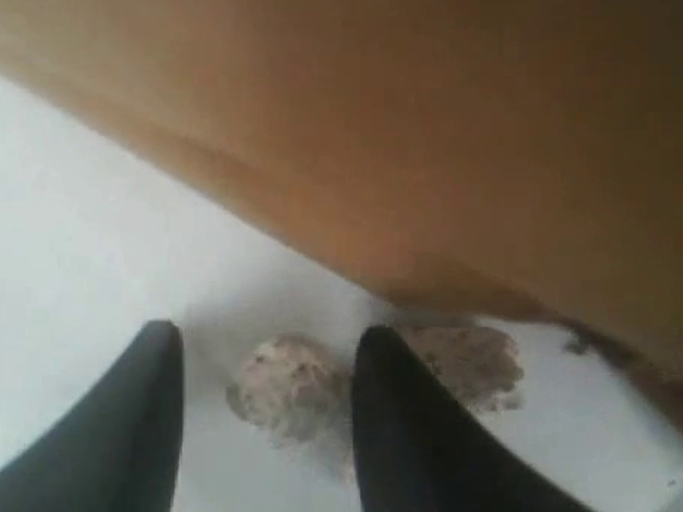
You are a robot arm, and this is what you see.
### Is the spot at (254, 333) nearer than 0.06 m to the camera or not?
No

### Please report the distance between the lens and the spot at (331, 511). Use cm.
14.6 cm

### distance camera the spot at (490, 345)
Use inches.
5.7 in

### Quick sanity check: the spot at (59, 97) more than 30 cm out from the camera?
No

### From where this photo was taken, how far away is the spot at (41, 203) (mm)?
126 mm

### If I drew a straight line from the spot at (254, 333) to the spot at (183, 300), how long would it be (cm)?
1.5 cm

